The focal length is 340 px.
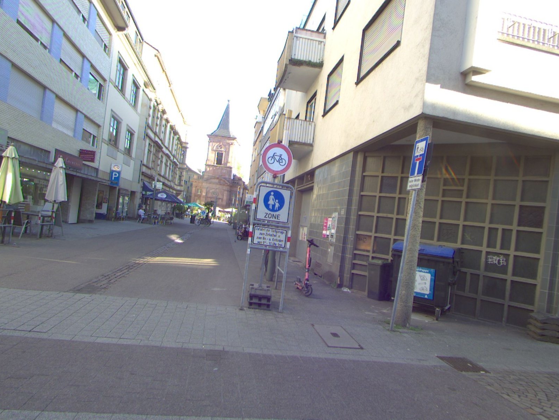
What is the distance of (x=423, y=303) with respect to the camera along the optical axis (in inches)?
278

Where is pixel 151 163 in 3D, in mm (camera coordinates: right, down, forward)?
(-13896, -4837, 37575)

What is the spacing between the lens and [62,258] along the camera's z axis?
29.0ft

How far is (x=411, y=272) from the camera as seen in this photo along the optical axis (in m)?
6.05

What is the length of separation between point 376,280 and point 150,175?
111 ft

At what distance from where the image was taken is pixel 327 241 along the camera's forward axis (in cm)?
1071

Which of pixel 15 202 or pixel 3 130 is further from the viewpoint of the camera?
pixel 3 130

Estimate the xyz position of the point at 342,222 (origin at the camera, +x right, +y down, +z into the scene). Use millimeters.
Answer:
(1738, 325, 9578)

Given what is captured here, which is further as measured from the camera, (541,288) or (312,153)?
(312,153)

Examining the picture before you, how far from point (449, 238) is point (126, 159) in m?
26.3

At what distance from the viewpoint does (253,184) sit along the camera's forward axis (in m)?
41.8

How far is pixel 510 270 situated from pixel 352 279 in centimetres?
354

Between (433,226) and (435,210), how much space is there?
387mm

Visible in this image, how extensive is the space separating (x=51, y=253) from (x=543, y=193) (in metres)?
11.7

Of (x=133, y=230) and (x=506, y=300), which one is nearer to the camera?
(x=506, y=300)

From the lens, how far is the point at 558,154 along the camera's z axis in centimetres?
689

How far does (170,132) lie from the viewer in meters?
47.3

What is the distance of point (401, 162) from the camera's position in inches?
342

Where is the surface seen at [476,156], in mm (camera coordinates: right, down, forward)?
(4395, -1140, 7726)

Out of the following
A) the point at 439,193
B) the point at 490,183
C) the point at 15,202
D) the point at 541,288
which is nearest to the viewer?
the point at 541,288

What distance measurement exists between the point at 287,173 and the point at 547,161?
532 centimetres

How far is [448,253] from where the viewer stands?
688 cm

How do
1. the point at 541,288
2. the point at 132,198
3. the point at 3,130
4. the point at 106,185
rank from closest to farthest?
1. the point at 541,288
2. the point at 3,130
3. the point at 106,185
4. the point at 132,198
